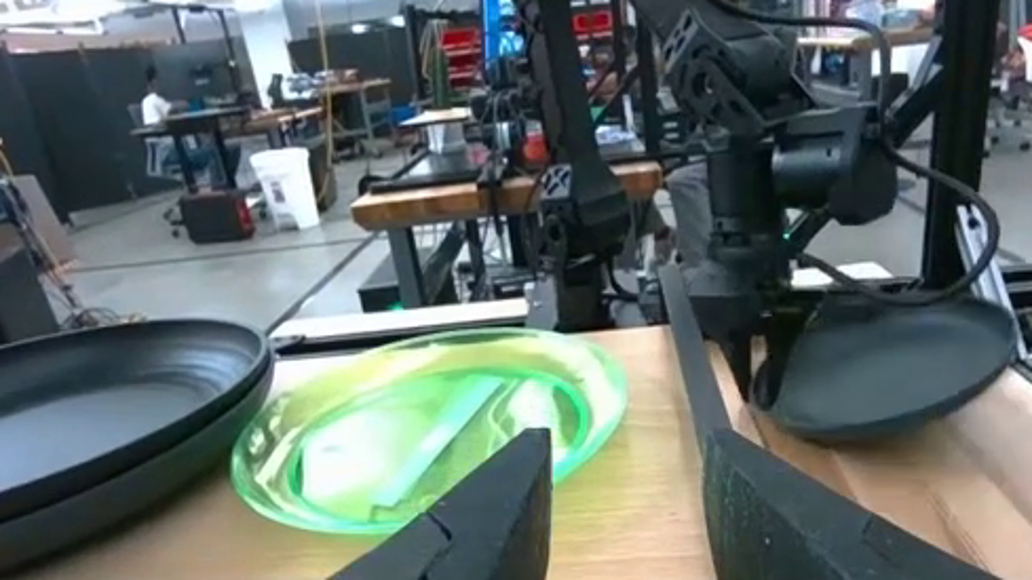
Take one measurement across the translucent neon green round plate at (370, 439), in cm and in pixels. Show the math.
True size ~ 16.8 cm
Edges: (234, 485), (622, 369)
Size in the image = sqrt((622 - 234)**2 + (485 - 369)**2) = 405 px
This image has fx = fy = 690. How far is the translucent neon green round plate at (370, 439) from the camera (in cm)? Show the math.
Distance from the camera = focal length * true size / size in the image = 690 * 16.8 / 405 = 28.6 cm
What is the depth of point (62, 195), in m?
4.370
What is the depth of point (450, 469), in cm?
26.5
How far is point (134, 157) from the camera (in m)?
4.563
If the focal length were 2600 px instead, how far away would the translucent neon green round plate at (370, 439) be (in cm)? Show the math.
Distance from the camera = focal length * true size / size in the image = 2600 * 16.8 / 405 = 107.9 cm
